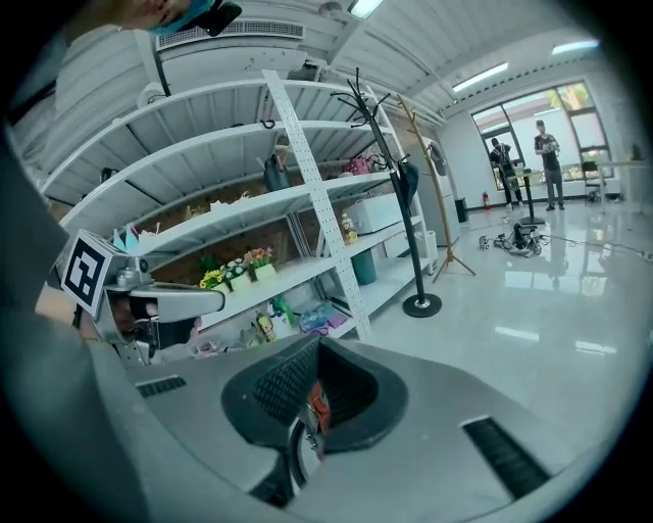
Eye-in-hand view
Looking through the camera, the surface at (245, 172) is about 106.4 centimeters away.
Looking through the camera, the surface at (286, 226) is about 139.6 centimeters away.
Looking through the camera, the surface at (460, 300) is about 89.0 centimeters away.
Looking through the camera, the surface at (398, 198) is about 89.3 centimeters away.
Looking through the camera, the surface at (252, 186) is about 123.4 centimeters away.
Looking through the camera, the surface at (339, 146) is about 122.4 centimeters away.
